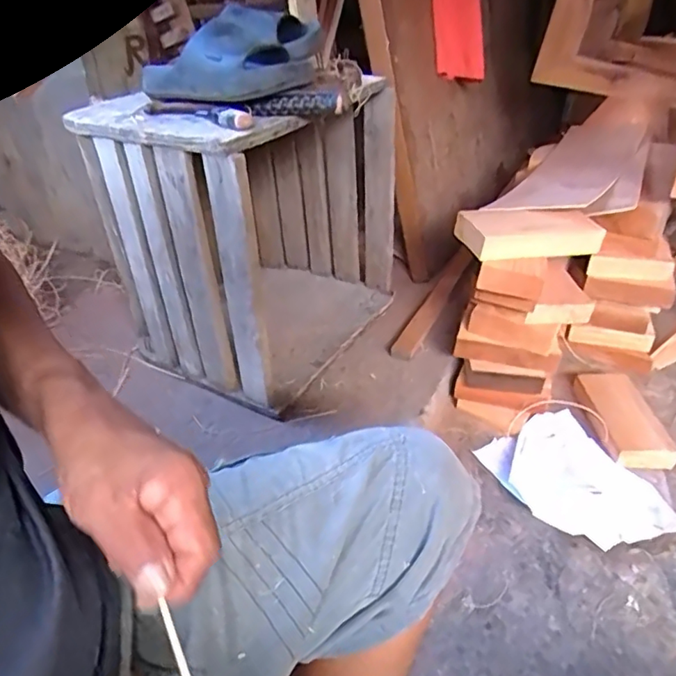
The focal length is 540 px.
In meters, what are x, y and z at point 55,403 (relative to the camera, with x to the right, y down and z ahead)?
(-0.156, 0.036, 0.301)

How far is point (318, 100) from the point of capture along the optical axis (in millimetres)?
741

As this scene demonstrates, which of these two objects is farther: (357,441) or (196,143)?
(196,143)

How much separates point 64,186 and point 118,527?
52.25 inches

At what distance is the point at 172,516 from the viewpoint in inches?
10.65

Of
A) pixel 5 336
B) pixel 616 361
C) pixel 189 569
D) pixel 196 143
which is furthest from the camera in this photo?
pixel 616 361

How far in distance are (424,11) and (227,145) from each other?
80.5 centimetres

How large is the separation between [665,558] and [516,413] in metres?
0.313

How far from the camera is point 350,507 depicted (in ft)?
1.351

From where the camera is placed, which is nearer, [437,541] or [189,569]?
[189,569]

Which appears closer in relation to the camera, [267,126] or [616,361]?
[267,126]

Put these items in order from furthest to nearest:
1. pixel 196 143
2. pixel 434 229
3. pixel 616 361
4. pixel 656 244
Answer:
pixel 434 229 → pixel 616 361 → pixel 656 244 → pixel 196 143

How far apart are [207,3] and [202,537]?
1.459m

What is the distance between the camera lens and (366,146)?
3.375ft

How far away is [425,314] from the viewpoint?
3.789 feet

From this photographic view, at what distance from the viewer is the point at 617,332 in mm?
1148

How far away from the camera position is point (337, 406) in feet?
3.027

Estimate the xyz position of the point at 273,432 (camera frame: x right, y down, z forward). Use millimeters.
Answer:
(-106, 155, 897)

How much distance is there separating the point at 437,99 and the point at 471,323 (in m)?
0.617

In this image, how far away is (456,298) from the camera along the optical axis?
121.9 cm

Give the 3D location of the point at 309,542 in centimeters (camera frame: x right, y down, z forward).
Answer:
(-2.1, 14.9, 39.8)

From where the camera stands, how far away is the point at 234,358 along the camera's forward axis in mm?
918

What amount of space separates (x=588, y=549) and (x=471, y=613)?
21.5cm
